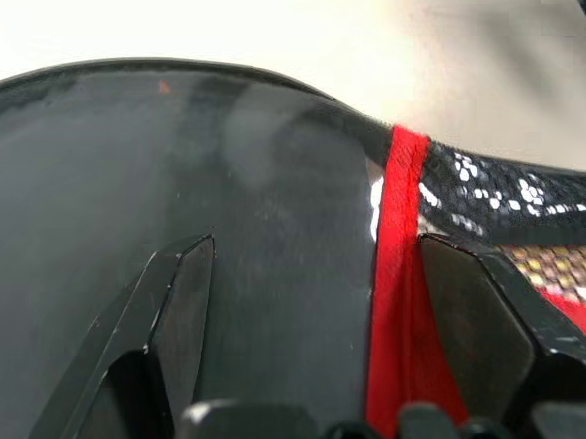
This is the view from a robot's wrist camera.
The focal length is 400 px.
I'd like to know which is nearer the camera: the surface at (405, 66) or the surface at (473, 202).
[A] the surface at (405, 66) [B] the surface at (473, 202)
B
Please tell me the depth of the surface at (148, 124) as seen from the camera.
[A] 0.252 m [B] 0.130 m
B
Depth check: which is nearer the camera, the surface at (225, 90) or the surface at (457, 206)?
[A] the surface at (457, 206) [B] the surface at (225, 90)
A
